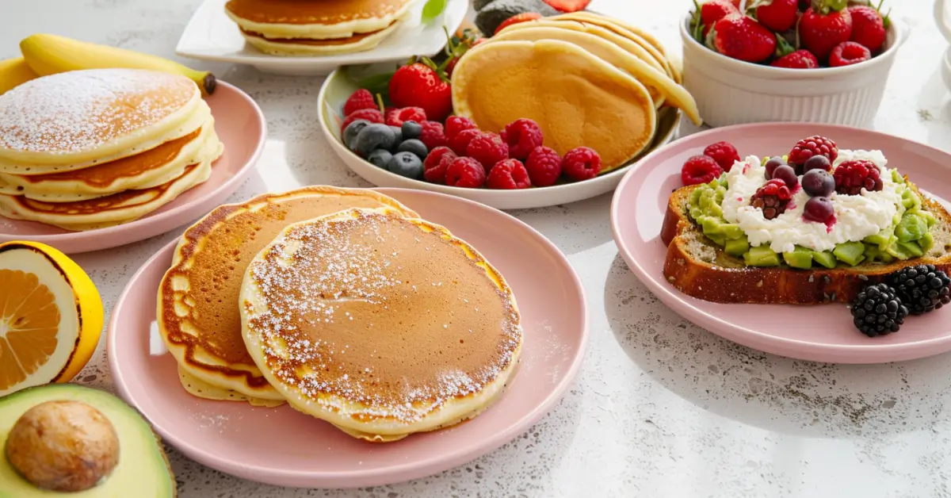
the ripe yellow banana at (98, 58) observed depth: 75.6 cm
the pancake at (380, 323) width estimate: 13.4 cm
real length of the pink plate at (324, 444): 20.6 cm
sensor-to-pancake at (380, 323) distance: 53.3 cm
